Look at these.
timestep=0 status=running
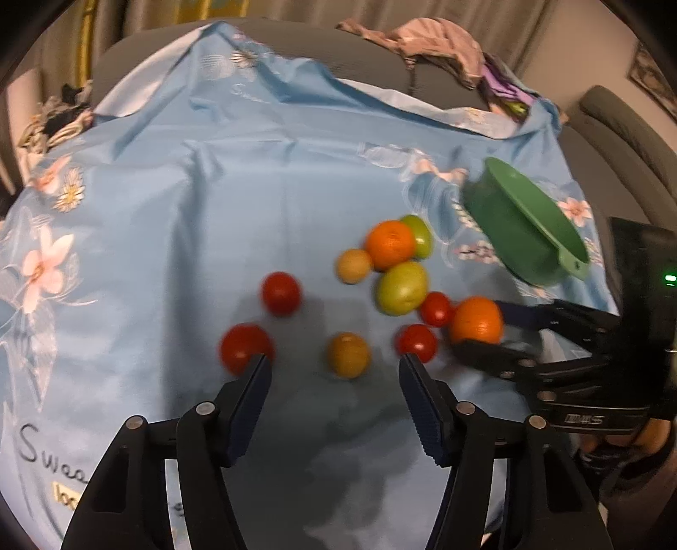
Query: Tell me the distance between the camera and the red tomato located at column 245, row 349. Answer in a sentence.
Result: The distance from the camera to the red tomato located at column 245, row 349 is 12.7 cm.
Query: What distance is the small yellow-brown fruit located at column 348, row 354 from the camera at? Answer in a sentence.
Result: Relative to the camera, the small yellow-brown fruit located at column 348, row 354 sits at a depth of 14.4 cm.
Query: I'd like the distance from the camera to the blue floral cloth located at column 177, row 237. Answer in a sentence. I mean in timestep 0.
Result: The depth of the blue floral cloth located at column 177, row 237 is 15.2 cm.
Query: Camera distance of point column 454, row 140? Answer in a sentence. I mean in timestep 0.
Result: The image puts point column 454, row 140 at a depth of 50.7 cm.
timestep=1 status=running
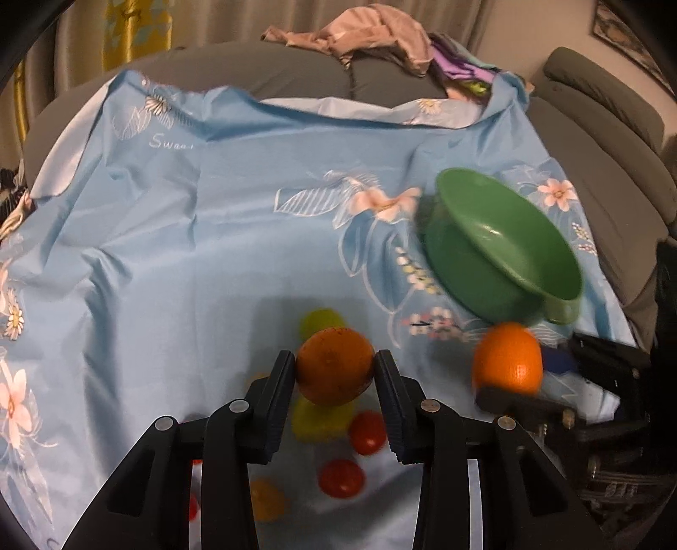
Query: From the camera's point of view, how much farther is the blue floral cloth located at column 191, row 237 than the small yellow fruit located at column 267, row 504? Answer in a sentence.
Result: The offset in depth of the blue floral cloth located at column 191, row 237 relative to the small yellow fruit located at column 267, row 504 is 11.2 cm.
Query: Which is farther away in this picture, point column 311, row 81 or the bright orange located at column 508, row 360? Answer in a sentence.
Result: Between point column 311, row 81 and the bright orange located at column 508, row 360, the more distant from the lens is point column 311, row 81.
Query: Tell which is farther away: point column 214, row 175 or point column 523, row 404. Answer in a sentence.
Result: Checking point column 214, row 175 against point column 523, row 404, the farther from the camera turns out to be point column 214, row 175.
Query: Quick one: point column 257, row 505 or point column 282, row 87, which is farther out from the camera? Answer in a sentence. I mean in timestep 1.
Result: Of the two, point column 282, row 87 and point column 257, row 505, the farther is point column 282, row 87.
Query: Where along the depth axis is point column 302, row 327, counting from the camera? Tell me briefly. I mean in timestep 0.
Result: Point column 302, row 327 sits 16.9 cm from the camera.
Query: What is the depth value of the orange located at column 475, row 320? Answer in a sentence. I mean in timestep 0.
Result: The image puts the orange located at column 475, row 320 at a depth of 16.2 cm.
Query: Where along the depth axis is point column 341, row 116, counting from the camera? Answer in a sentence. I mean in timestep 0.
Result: The camera is separated from point column 341, row 116 by 42.2 cm.
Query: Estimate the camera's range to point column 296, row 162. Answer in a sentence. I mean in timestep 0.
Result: Measured from the camera, point column 296, row 162 is 26.8 cm away.
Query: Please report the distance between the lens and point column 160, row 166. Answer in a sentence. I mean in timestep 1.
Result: As far as I can tell, point column 160, row 166 is 29.1 cm from the camera.
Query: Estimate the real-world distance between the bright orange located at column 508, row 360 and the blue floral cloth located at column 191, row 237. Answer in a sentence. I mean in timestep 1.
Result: Measured in 3D, the distance from the bright orange located at column 508, row 360 to the blue floral cloth located at column 191, row 237 is 26.3 cm.
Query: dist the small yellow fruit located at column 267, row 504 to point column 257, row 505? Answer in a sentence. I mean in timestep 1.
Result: The real-world distance between the small yellow fruit located at column 267, row 504 and point column 257, row 505 is approximately 0.6 cm.
